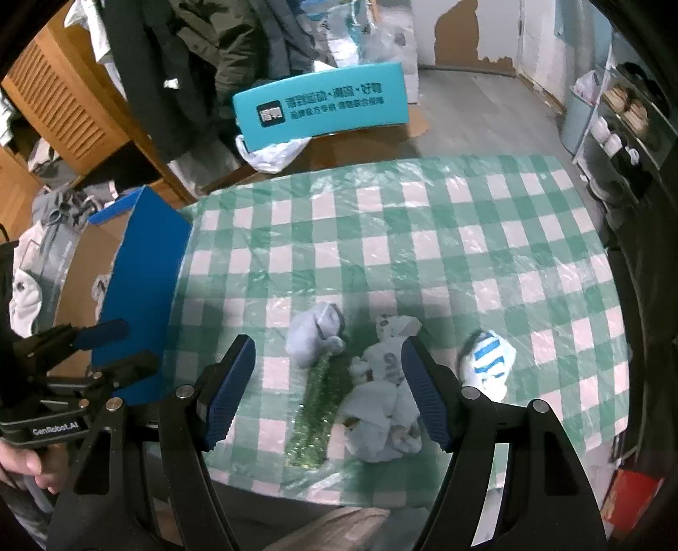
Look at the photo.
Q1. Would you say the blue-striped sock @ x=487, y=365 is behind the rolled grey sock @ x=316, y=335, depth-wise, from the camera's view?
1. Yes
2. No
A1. 2

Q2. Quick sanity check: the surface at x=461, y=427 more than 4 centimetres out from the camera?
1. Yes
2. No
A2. 1

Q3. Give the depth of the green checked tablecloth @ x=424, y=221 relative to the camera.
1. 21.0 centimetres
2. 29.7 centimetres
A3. 2

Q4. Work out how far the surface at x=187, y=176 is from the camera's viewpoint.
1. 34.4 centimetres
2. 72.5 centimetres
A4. 2

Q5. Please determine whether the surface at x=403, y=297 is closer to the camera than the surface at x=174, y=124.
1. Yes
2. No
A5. 1

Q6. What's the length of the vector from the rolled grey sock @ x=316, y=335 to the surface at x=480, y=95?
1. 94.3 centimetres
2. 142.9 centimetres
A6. 2

